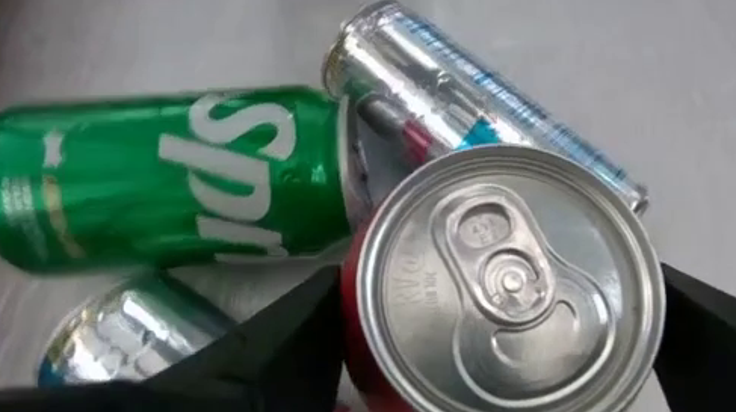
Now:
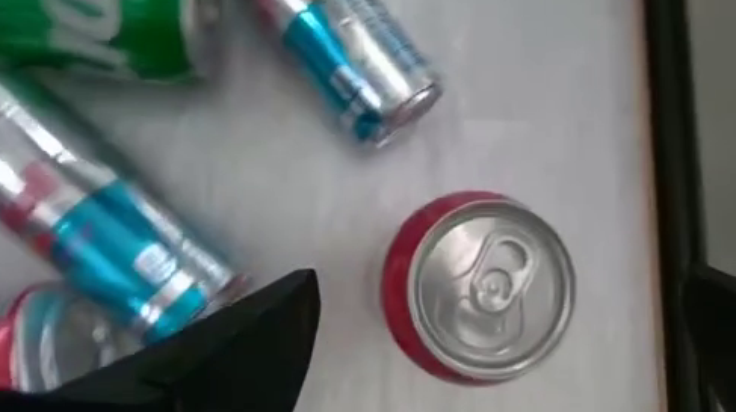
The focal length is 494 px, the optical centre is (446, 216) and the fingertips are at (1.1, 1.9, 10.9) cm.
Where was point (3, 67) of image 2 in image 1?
[145, 278]
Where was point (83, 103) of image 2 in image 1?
[224, 300]
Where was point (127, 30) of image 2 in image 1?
[277, 203]
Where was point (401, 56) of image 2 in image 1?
[599, 168]
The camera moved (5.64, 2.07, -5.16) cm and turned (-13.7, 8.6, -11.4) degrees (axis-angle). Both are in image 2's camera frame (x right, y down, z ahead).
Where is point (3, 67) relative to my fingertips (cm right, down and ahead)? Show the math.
Match in image 1: (145, 278)
Lens distortion: small, but there's too little parallax to triangulate reliably
Depth ≈ 19.8 cm
Right of the camera ≈ -18.0 cm
Down from the camera ≈ -6.1 cm
Offset = (right, down, depth) − fingertips = (-18.0, -6.1, 19.8) − (1.1, 1.9, 10.9) = (-19.1, -8.0, 8.9) cm
If I closed now, would that point be between the fingertips? no
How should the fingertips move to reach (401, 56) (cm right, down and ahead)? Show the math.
Match in image 1: (599, 168)
Lens distortion: small
With the camera's turn undone = (599, 168) rotated by (13.7, -8.6, 11.4) degrees = (544, 73)
Parallax in x = 544 − 401 = 143 px
Pixels from centre = 544 − 446 = 98 px
Depth = (focal length × move right − pixels from centre × move ahead) ÷ parallax = (494 × 5.64 − 98 × (-5.16)) ÷ 143 = (2786.16 − (-505.68)) ÷ 143 = 3291.84 ÷ 143 = 23.0 cm
Right of the camera = (x − centre x) × depth ÷ focal length = (401 − 446) × 23.0 ÷ 494 = -2.1 cm
Down from the camera = (y − centre y) × depth ÷ focal length = (56 − 216) × 23.0 ÷ 494 = -7.4 cm
Offset = (right, down, depth) − fingertips = (-2.1, -7.4, 23.0) − (1.1, 1.9, 10.9) = (-3.2, -9.3, 12.1) cm
If I closed now, would that point be between the fingertips? no
